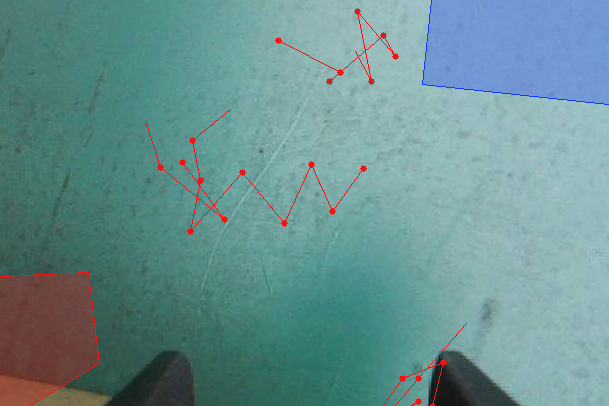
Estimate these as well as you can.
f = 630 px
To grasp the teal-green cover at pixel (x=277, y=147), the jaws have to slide left.
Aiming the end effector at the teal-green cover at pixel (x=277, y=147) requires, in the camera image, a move up.
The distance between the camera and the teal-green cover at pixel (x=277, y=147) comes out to 0.272 m.
